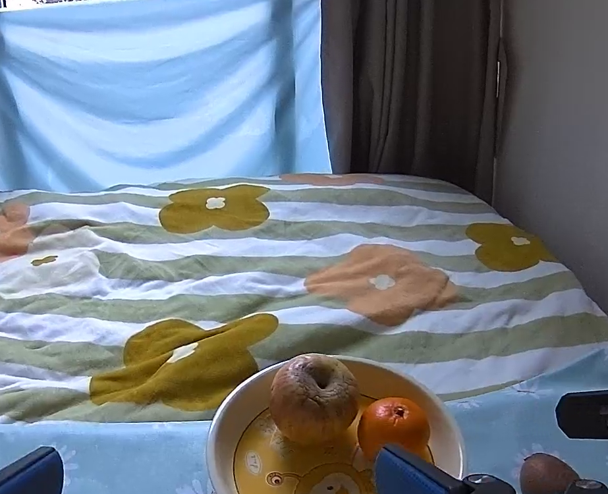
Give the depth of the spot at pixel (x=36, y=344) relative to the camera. 74.7 centimetres
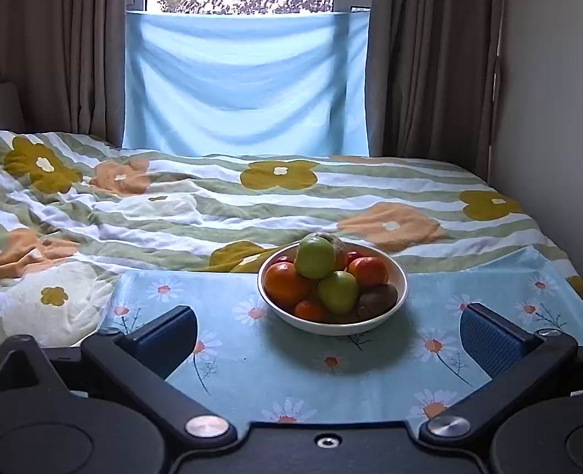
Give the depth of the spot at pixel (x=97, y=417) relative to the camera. 6.3 centimetres
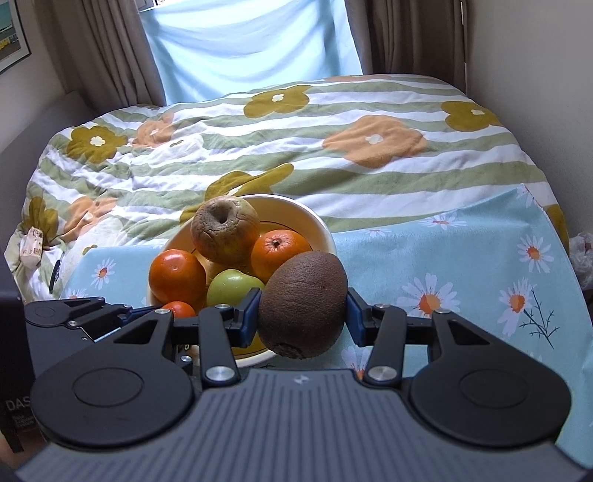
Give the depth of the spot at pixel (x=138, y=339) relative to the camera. 7.3 centimetres
